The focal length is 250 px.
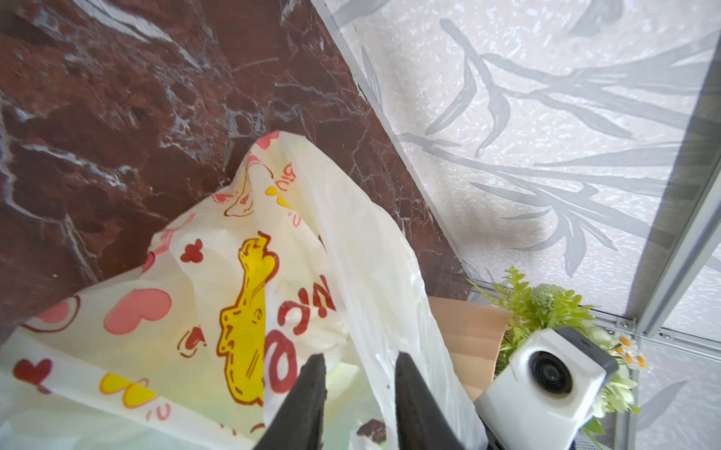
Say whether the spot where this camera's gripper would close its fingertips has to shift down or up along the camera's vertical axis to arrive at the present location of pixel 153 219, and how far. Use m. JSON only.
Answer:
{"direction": "up", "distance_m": 0.055}

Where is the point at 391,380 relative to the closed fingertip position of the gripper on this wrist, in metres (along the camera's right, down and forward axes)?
(0.018, 0.029, 0.042)

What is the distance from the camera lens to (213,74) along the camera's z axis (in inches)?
9.63

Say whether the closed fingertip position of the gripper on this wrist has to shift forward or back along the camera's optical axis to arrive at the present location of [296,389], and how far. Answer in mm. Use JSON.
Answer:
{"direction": "back", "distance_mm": 20}

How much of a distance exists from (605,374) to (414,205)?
0.412 meters

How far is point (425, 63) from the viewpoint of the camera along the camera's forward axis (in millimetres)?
354

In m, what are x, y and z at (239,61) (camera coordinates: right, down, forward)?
(-0.123, -0.157, 0.260)

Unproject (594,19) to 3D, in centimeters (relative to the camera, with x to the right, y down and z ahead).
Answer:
(22.9, -18.6, 24.4)

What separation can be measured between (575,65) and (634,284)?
0.499 meters

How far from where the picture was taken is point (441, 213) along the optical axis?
0.633 metres

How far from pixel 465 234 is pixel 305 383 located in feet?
2.177

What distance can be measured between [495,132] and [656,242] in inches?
12.75

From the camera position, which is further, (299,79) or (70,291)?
(299,79)

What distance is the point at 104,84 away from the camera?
194 millimetres

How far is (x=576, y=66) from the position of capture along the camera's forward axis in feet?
0.919

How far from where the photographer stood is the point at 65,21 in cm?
17.7

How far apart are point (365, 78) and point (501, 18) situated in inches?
7.42

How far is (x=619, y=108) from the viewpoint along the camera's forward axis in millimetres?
293

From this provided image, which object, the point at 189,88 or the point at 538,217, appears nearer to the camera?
the point at 189,88

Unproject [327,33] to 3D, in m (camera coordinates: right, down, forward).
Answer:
(-0.041, -0.237, 0.334)

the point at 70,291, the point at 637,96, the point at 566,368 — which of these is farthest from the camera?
the point at 637,96

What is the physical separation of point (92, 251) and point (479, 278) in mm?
898

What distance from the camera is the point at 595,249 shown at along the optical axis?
1.619 ft

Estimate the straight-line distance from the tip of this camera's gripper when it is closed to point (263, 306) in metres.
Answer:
0.086

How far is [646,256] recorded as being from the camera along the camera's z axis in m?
0.448

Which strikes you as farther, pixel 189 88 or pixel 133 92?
pixel 189 88

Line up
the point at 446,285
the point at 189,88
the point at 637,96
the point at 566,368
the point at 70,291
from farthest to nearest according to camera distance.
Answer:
1. the point at 446,285
2. the point at 637,96
3. the point at 189,88
4. the point at 70,291
5. the point at 566,368
